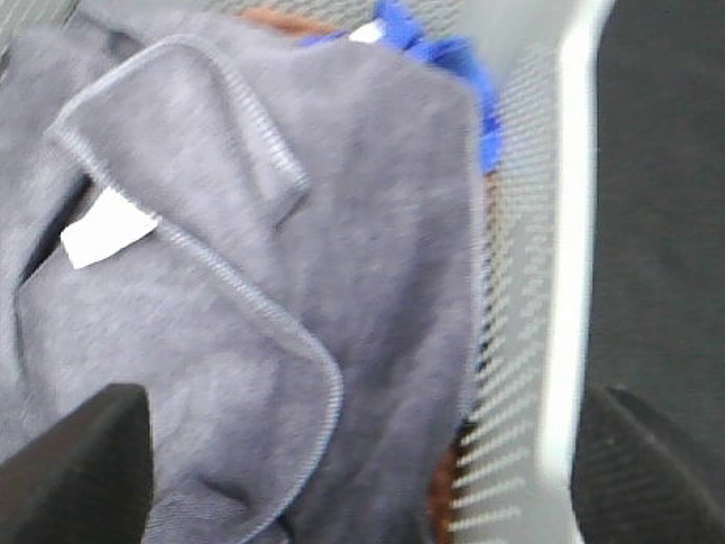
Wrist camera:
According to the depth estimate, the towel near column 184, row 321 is 13 inches from the camera.
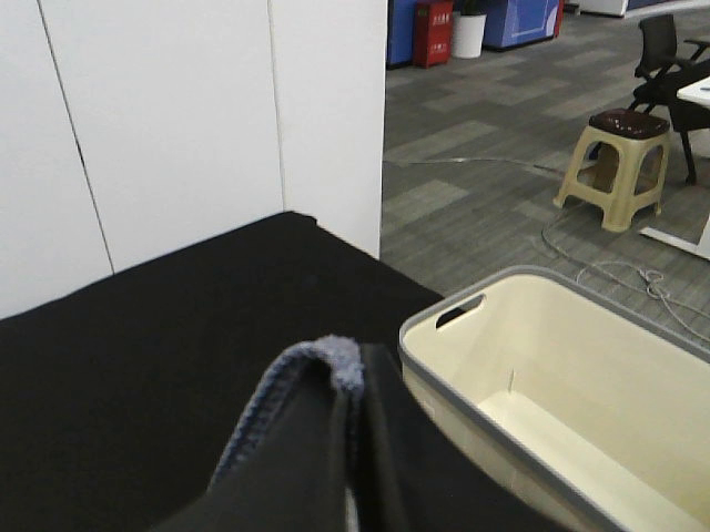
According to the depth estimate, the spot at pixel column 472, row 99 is 164 inches from the camera.
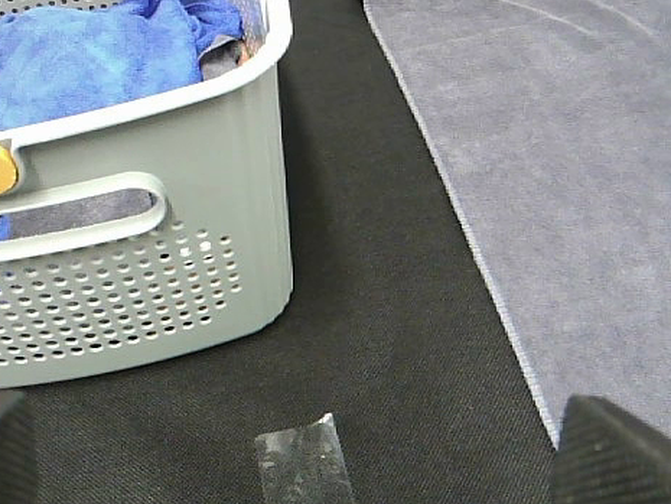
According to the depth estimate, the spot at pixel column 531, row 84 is 23 inches from the camera.
